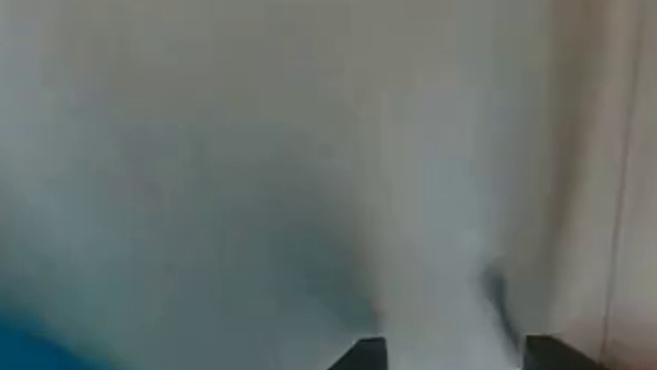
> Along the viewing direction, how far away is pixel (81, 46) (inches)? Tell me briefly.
3.3 in, roughly.
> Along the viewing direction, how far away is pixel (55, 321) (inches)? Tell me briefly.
4.5 in, roughly.
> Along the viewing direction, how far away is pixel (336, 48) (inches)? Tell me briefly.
3.3 in, roughly.
